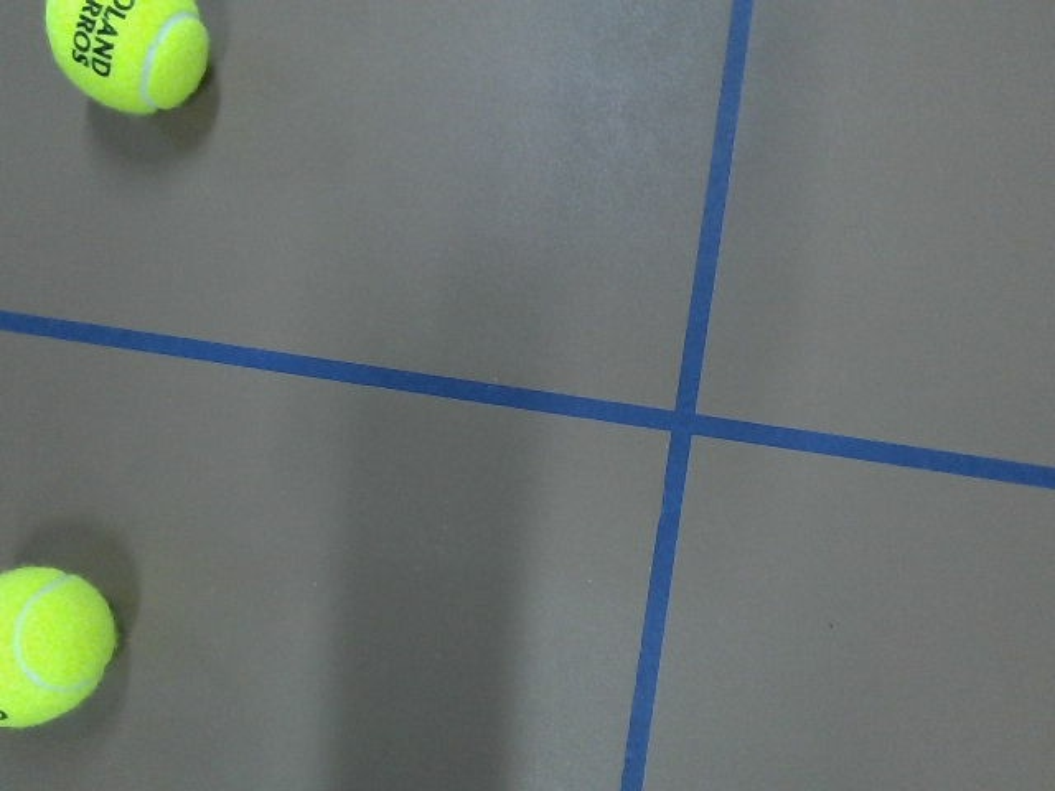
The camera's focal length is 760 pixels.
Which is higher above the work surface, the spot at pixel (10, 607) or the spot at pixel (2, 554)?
The spot at pixel (10, 607).
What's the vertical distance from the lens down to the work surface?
37.6 cm.
